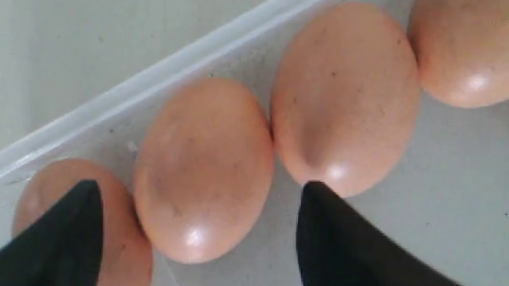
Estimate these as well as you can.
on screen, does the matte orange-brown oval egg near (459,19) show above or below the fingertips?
Above
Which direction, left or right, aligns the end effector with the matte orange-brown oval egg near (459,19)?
Right
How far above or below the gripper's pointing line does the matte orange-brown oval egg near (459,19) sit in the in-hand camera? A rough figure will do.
Up 0.05 metres
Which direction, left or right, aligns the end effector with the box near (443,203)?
Right
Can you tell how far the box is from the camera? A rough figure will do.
0.17 metres
